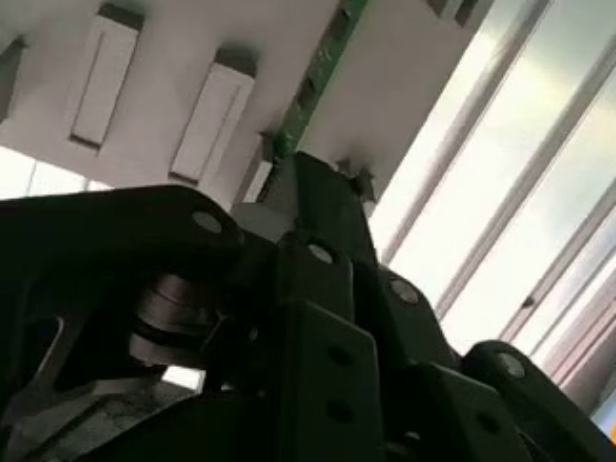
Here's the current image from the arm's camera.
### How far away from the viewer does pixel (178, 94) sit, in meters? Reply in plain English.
The distance from the camera to pixel (178, 94) is 0.302 meters.

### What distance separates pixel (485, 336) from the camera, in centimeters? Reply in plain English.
Measured from the camera, pixel (485, 336) is 38.5 centimeters away.

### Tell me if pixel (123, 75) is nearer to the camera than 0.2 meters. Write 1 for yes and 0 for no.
0

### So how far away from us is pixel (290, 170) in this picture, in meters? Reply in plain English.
From the lens, pixel (290, 170) is about 0.167 meters away.

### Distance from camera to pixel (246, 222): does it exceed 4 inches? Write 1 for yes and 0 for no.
1

